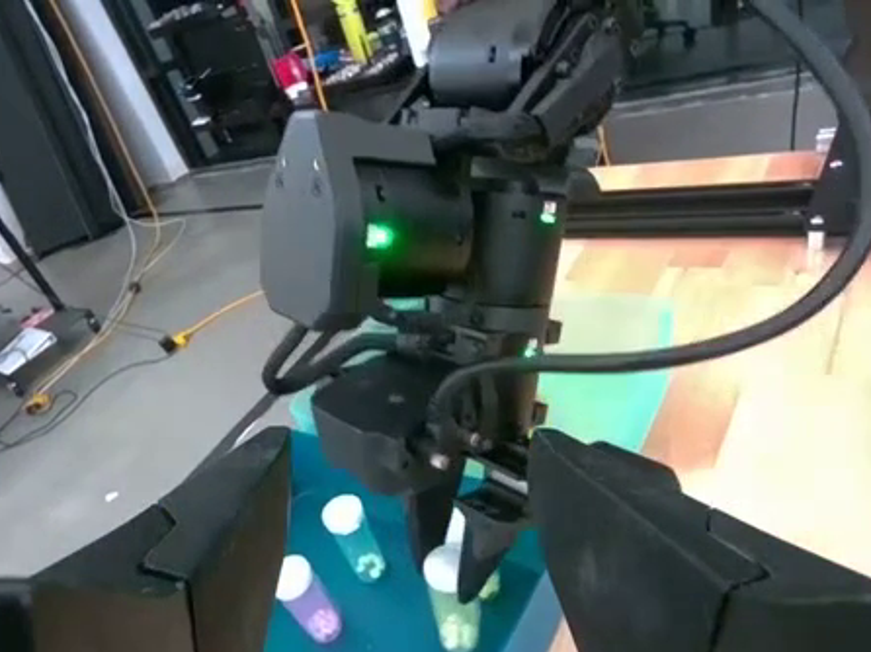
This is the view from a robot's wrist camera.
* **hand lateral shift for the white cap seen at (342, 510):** Left by 1.7 centimeters
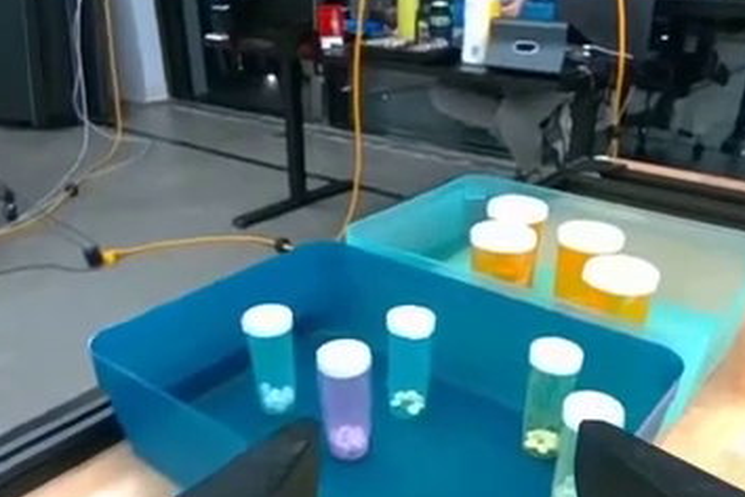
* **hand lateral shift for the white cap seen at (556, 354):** Right by 7.6 centimeters
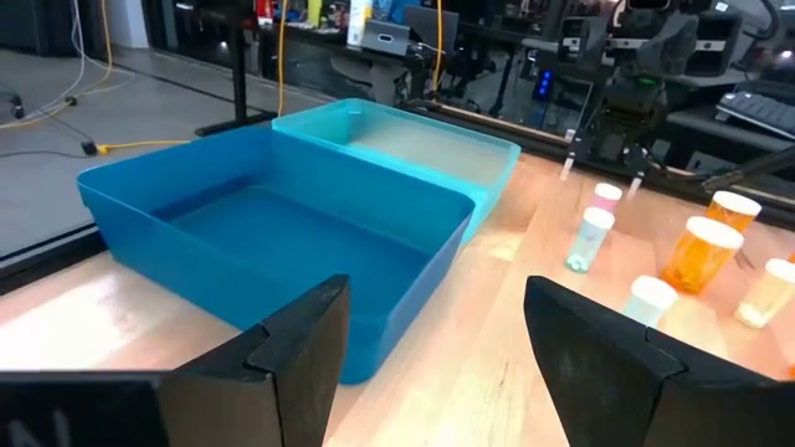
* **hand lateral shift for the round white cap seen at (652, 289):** Right by 16.9 centimeters
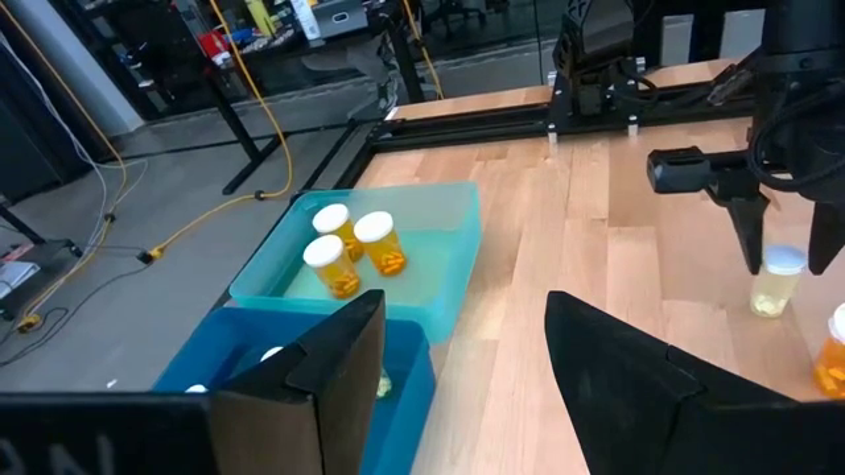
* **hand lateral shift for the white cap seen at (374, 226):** Left by 7.1 centimeters
